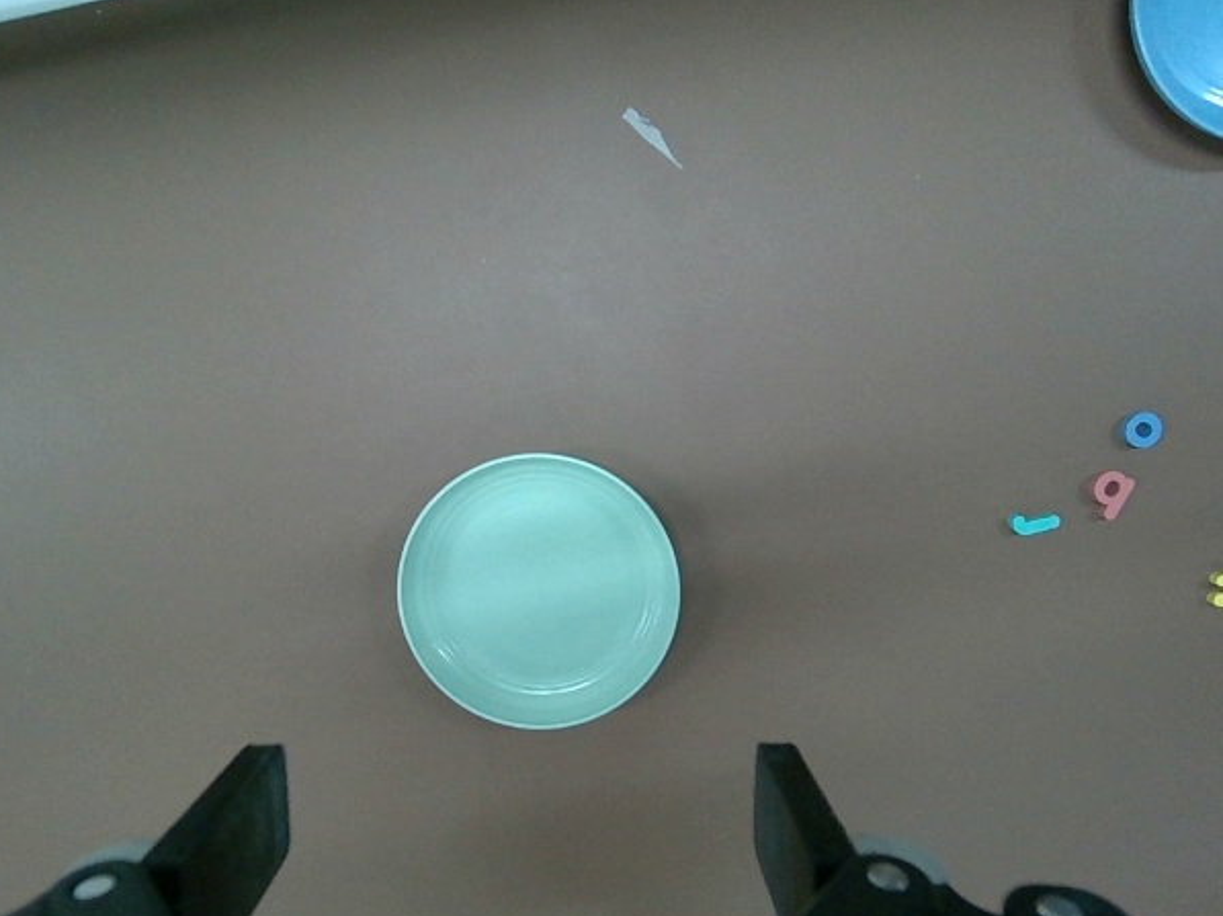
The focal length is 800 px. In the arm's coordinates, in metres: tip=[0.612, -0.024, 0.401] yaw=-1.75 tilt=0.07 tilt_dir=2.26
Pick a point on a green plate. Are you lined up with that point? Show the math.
Green plate: pixel (537, 566)
Where the gripper would land: (583, 473)
Offset right in the picture ~ -0.034 m
Offset up in the picture ~ -0.068 m
Picture right, in the arm's axes = (cos(yaw), sin(yaw)) = (cos(-1.75), sin(-1.75)) = (-0.178, -0.984)
Picture up, in the arm's axes = (-sin(yaw), cos(yaw)) = (0.984, -0.178)
Move = offset right * picture right + offset up * picture up = -0.034 * (-0.178, -0.984) + (-0.068) * (0.984, -0.178) = (-0.061, 0.046) m
New position = tip + move = (0.612, -0.024) + (-0.061, 0.046) = (0.551, 0.022) m
Distance to move = sqrt((-0.061)**2 + 0.046**2) = 0.076 m
Lined up (within 0.02 m)? 0.076 >= 0.02, so no
